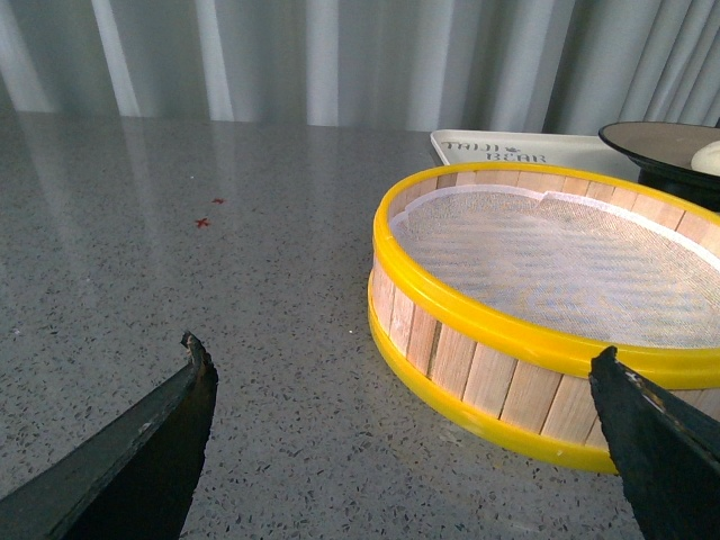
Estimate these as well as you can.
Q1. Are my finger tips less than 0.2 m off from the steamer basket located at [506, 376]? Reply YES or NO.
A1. YES

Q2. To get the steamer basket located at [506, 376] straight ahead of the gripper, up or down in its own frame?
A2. down

